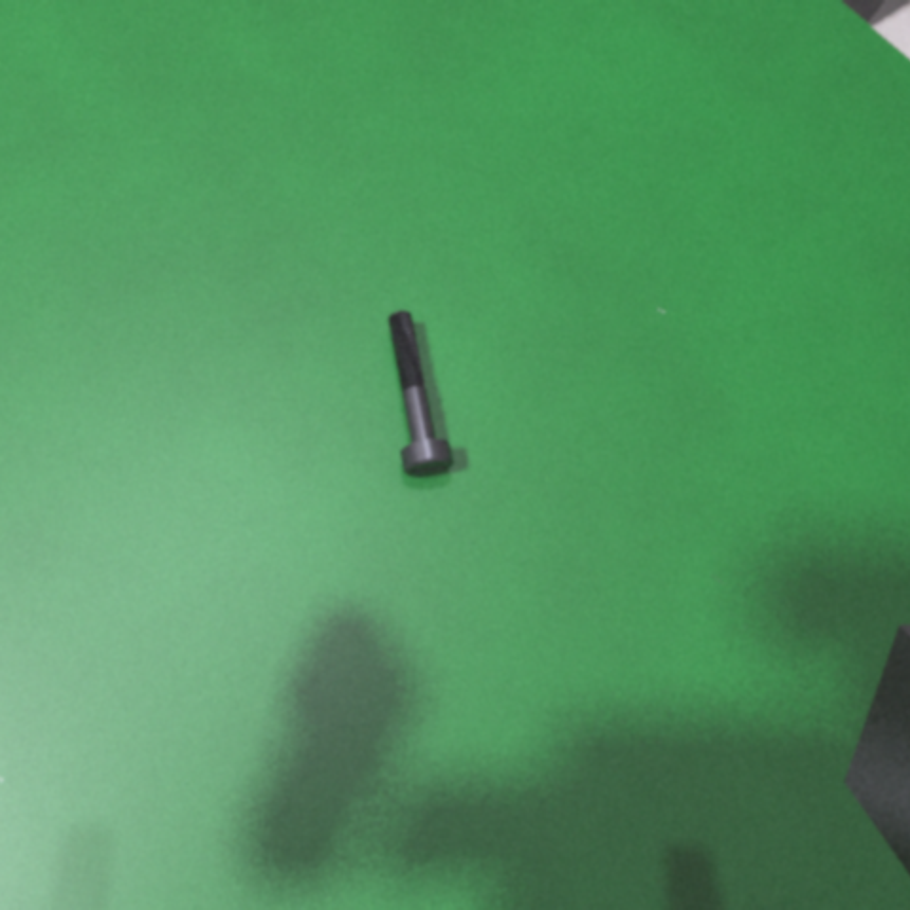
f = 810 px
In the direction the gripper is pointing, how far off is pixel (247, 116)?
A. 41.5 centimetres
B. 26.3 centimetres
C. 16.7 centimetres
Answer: C
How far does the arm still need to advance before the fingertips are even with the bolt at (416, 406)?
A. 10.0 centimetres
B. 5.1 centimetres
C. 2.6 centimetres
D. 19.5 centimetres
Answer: A
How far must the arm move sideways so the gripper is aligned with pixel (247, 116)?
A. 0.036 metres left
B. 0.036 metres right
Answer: A
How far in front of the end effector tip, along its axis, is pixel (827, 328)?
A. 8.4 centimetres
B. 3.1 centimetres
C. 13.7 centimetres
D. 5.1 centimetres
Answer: C
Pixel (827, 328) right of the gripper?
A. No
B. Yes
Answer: B
